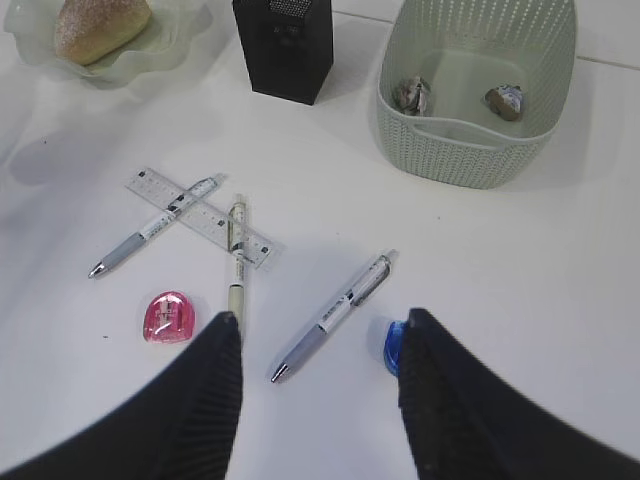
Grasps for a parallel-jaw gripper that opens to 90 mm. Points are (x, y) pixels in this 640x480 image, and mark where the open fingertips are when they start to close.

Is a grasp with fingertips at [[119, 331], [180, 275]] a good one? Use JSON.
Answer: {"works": false, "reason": "slips"}

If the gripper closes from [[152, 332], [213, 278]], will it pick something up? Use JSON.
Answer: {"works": false, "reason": "finger_hits_object"}

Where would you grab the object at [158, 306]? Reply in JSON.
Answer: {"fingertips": [[138, 351], [200, 294]]}

